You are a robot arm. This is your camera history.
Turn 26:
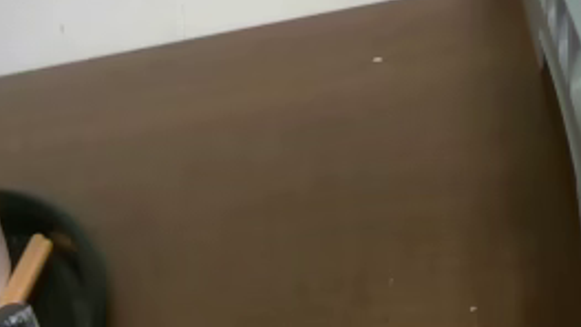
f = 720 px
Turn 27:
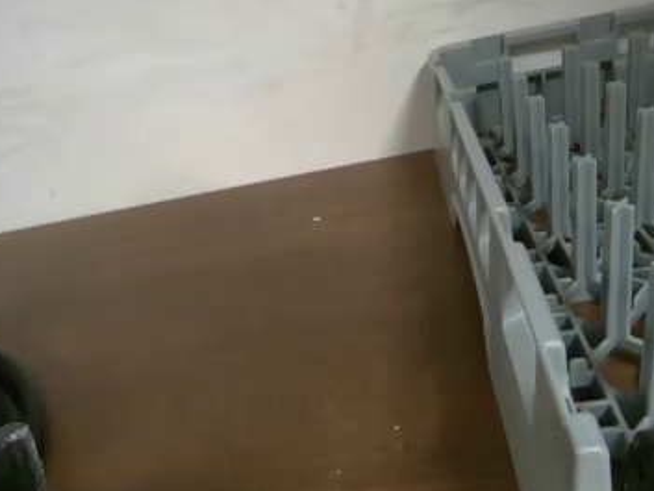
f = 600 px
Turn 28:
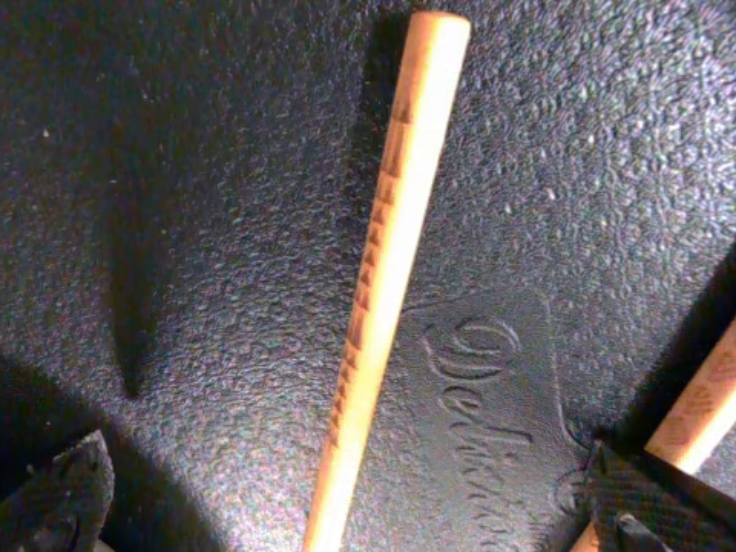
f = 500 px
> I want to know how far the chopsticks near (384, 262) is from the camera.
7.7 cm
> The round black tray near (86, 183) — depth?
8.2 cm
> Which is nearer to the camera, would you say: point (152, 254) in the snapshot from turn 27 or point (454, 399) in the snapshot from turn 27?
point (454, 399) in the snapshot from turn 27
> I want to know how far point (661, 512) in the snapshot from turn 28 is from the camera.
7.5 cm
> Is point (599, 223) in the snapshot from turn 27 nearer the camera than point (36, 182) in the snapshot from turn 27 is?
yes
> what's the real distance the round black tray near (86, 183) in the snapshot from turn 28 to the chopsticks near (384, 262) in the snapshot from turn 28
5.2 cm
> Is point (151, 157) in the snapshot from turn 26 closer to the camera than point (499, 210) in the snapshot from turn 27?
no
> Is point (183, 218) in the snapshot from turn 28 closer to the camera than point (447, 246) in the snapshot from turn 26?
yes
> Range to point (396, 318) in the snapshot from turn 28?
8.3 cm
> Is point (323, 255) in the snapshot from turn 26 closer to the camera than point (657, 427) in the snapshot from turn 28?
no
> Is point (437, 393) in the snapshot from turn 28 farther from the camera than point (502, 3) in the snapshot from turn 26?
no
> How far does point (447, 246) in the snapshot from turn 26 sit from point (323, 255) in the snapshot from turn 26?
6.4 cm
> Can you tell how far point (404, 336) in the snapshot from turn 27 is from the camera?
37.5 cm
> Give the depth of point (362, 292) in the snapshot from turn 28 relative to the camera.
8.1 cm
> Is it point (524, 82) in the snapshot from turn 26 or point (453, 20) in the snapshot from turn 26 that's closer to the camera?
point (524, 82) in the snapshot from turn 26
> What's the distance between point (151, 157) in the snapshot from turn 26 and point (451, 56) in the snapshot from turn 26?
22.0 cm
